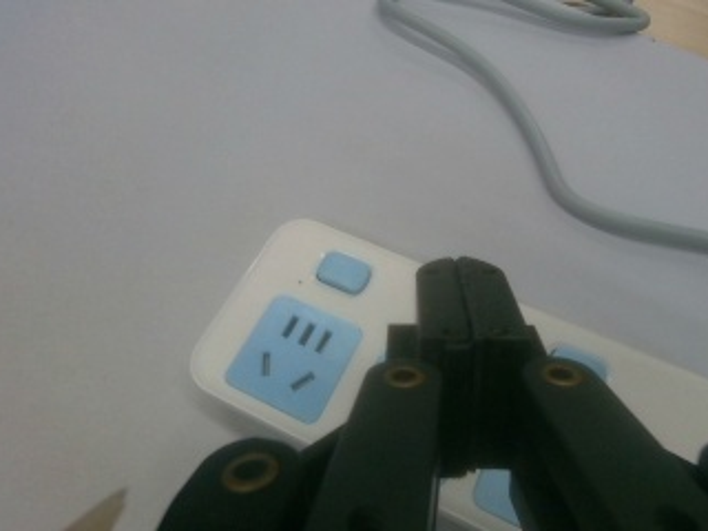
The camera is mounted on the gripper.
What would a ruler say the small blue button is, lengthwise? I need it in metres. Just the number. 0.018
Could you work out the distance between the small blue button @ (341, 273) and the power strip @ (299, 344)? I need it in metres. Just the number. 0.028
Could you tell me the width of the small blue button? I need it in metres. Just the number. 0.013
